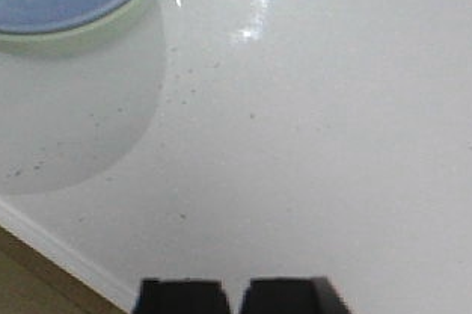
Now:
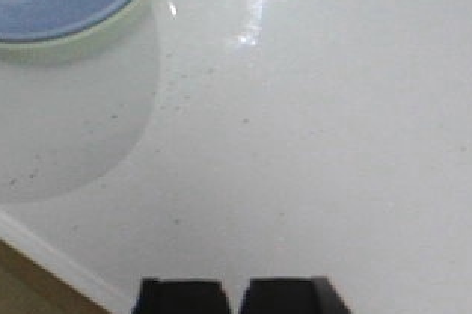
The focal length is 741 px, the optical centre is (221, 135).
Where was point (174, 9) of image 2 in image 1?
[179, 3]
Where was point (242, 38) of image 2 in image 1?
[247, 32]
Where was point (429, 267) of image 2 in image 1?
[430, 264]
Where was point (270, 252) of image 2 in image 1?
[272, 248]
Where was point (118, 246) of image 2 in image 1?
[121, 240]
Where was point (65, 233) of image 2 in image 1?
[69, 226]
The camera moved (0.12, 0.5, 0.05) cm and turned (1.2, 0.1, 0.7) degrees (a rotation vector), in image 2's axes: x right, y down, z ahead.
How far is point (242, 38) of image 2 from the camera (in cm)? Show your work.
Match in image 1: (247, 32)
Lens distortion: small
With the camera's turn undone = (247, 32) rotated by (-1.2, -0.1, -0.7) degrees = (244, 47)
Shift in y = 47 − 38 = 9 px, too small to triangulate
Estimated depth ≈ 38.8 cm
